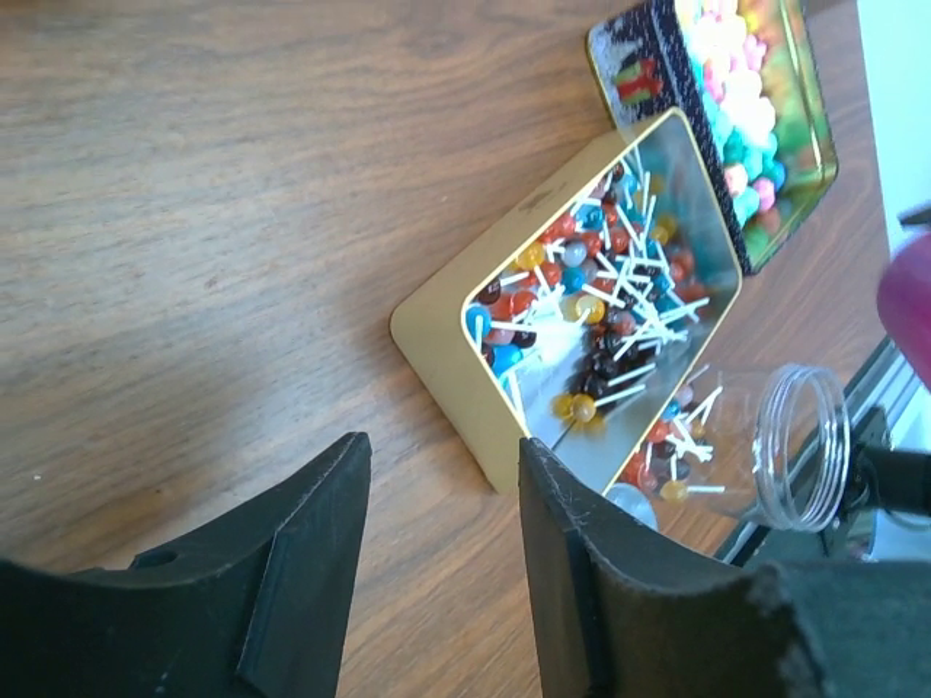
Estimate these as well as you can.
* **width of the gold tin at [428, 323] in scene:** 0.125 meters.
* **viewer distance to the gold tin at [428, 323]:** 0.220 meters.
